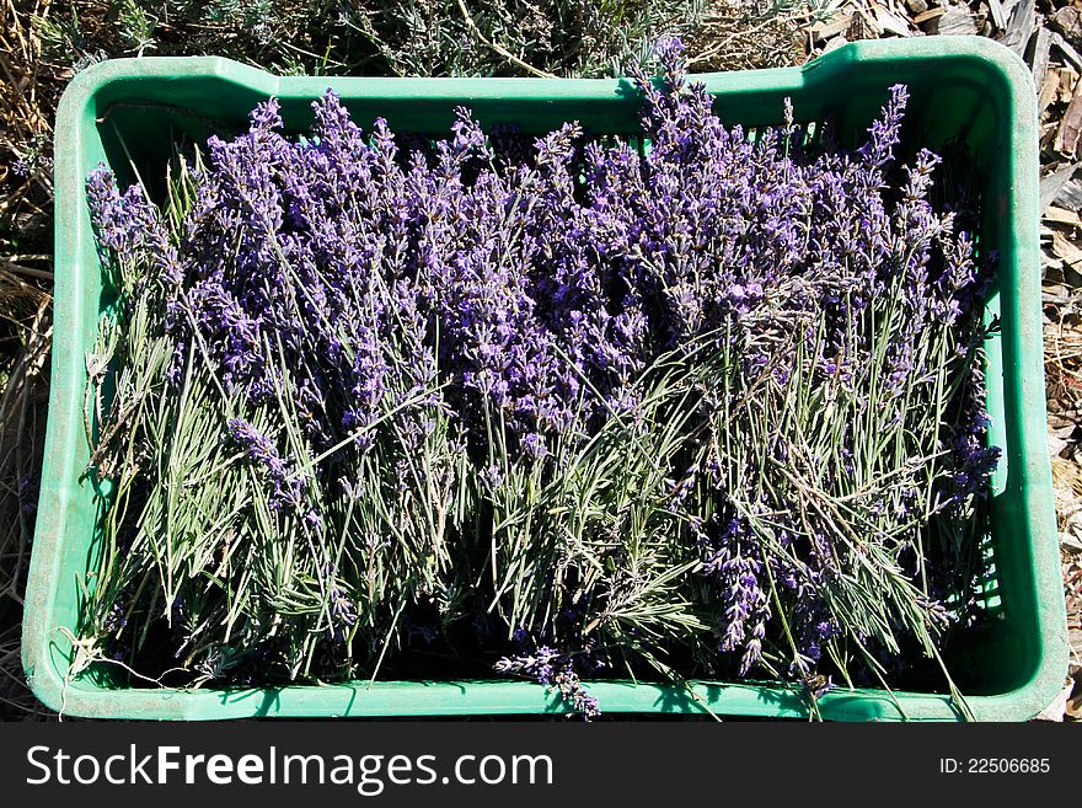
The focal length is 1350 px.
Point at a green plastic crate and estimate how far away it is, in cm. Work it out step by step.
Location: (820, 89)
Edges: (53, 347), (1042, 362)
Span in the image = √((1042 - 53)² + (362 - 347)²) = 989 px
Actual span ≈ 58.3 cm
Depth = focal length × actual span / span in the image = 1350 × 58.3 / 989 = 79.6 cm
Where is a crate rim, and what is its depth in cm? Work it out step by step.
Location: (524, 694)
Edges: (52, 435), (1040, 391)
Span in the image = √((1040 - 52)² + (435 - 391)²) = 989 px
Actual span ≈ 57.7 cm
Depth = focal length × actual span / span in the image = 1350 × 57.7 / 989 = 78.8 cm
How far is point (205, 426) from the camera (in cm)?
77.4
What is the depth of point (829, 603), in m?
0.77
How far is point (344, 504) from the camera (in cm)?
77.4
